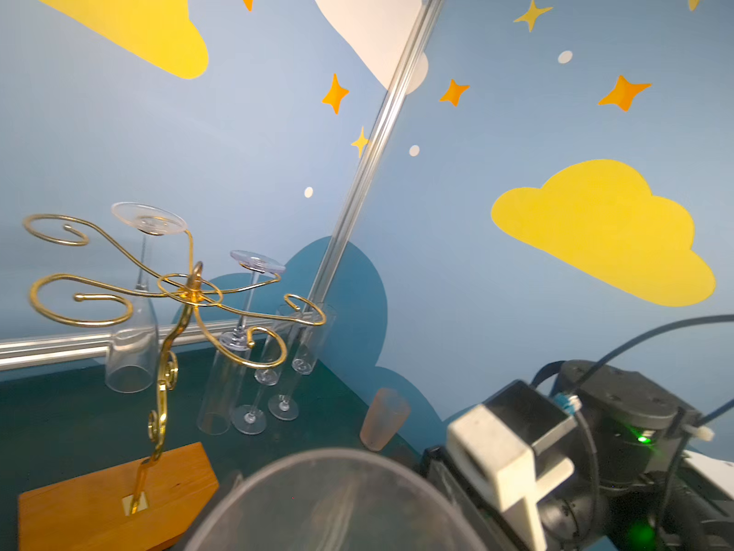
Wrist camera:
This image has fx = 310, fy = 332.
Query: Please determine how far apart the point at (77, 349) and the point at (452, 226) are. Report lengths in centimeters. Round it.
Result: About 75 cm.
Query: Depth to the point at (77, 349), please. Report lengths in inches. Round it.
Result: About 17 in.
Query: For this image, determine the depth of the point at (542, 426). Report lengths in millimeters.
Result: About 149 mm.
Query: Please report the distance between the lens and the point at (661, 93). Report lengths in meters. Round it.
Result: About 0.58 m.
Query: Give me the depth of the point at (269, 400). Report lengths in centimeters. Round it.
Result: About 62 cm.
